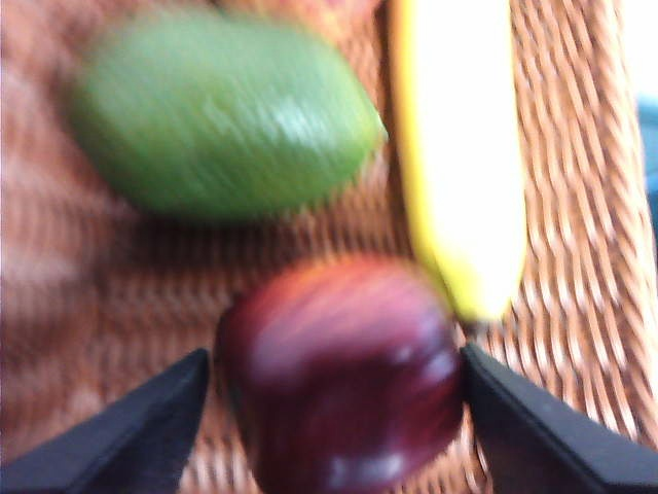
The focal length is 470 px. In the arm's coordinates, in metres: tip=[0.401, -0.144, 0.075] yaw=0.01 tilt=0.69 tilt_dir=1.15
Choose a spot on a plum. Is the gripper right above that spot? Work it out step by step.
Plum: at (339, 381)
Spot straight below the gripper: (340, 359)
Offset right in the picture ≈ -0.008 m
Offset up in the picture ≈ -0.005 m
Picture right, in the arm's axes = (cos(yaw), sin(yaw)) = (cos(0.01), sin(0.01)) = (1.000, 0.010)
Picture up, in the arm's axes = (-sin(yaw), cos(yaw)) = (-0.010, 1.000)
Move = offset right * picture right + offset up * picture up = -0.008 * (1.000, 0.010) + (-0.005) * (-0.010, 1.000) = (-0.008, -0.005) m
Goal = tip + move = (0.401, -0.144) + (-0.008, -0.005) = (0.393, -0.149) m
Distance to move = sqrt((-0.008)^2 + (-0.005)^2) = 0.009 m
Lined up (within 0.02 m)? 0.009 < 0.02, so yes
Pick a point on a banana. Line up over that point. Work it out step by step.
Banana: at (457, 155)
Spot straight below the gripper: (340, 359)
Offset right in the picture ≈ 0.038 m
Offset up in the picture ≈ 0.064 m
Picture right, in the arm's axes = (cos(yaw), sin(yaw)) = (cos(0.01), sin(0.01)) = (1.000, 0.010)
Picture up, in the arm's axes = (-sin(yaw), cos(yaw)) = (-0.010, 1.000)
Move = offset right * picture right + offset up * picture up = 0.038 * (1.000, 0.010) + 0.064 * (-0.010, 1.000) = (0.037, 0.064) m
Goal = tip + move = (0.401, -0.144) + (0.037, 0.064) = (0.438, -0.080) m
Distance to move = sqrt(0.037^2 + 0.064^2) = 0.074 m
Lined up before the move (within 0.02 m)? 0.074 >= 0.02, so no
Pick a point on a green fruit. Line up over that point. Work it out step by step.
Green fruit: at (222, 124)
Spot straight below the gripper: (340, 359)
Offset right in the picture ≈ -0.035 m
Offset up in the picture ≈ 0.054 m
Picture right, in the arm's axes = (cos(yaw), sin(yaw)) = (cos(0.01), sin(0.01)) = (1.000, 0.010)
Picture up, in the arm's axes = (-sin(yaw), cos(yaw)) = (-0.010, 1.000)
Move = offset right * picture right + offset up * picture up = -0.035 * (1.000, 0.010) + 0.054 * (-0.010, 1.000) = (-0.036, 0.054) m
Goal = tip + move = (0.401, -0.144) + (-0.036, 0.054) = (0.365, -0.090) m
Distance to move = sqrt((-0.036)^2 + 0.054^2) = 0.065 m
Lined up before the move (within 0.02 m)? 0.065 >= 0.02, so no
